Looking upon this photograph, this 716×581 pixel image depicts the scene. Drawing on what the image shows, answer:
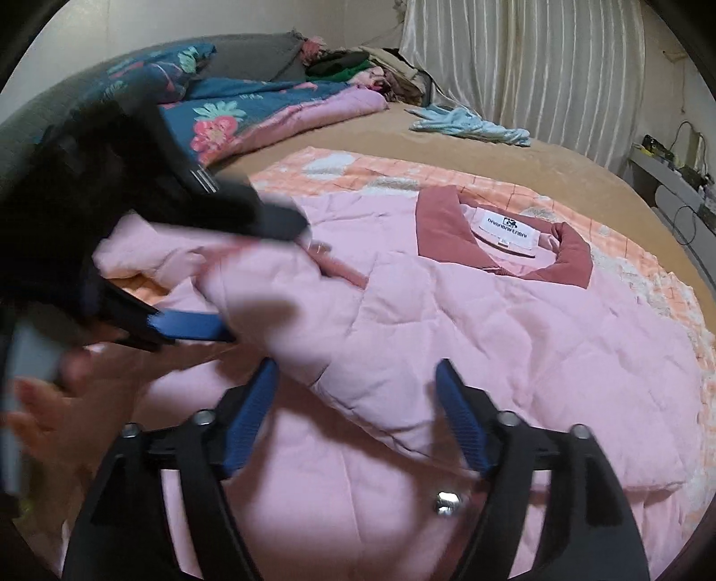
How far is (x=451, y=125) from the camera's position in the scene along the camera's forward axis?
2.486ft

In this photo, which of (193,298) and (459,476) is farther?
(193,298)

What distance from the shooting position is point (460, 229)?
27.7 cm

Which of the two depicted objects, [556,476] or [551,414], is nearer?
[556,476]

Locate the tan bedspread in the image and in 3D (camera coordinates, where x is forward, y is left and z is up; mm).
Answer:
(560, 169), at (643, -667, 406)

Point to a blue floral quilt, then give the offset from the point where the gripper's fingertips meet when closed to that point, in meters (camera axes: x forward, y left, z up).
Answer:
(232,111), offset (0.397, 0.309, 0.492)

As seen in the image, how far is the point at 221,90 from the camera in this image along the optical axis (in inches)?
25.77

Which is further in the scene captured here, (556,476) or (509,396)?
(509,396)

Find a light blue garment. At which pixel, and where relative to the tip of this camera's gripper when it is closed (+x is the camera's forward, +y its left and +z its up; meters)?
(470,124), offset (0.655, -0.407, 0.640)

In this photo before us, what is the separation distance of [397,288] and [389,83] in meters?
2.102

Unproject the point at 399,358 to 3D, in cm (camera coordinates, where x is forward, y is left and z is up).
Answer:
(12.7, -2.1, -3.1)

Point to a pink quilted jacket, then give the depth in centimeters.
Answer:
[515,330], 14.9 centimeters

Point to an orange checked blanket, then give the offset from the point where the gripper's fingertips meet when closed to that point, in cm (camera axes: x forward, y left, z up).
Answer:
[359,169], offset (34.5, -0.5, 26.7)

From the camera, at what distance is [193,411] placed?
5.41 inches

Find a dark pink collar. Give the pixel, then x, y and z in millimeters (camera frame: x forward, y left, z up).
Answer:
(446,223), at (282, -100, 77)

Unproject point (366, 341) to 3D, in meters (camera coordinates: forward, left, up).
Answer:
(0.129, -0.005, -0.023)

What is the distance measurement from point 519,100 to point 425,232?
2475 millimetres

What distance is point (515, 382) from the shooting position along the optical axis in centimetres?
12.8

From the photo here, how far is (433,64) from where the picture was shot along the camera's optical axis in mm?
1719

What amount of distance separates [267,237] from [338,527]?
0.438 ft

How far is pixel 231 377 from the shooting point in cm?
15.9

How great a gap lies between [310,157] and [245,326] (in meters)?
0.521

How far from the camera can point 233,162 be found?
59.7 cm
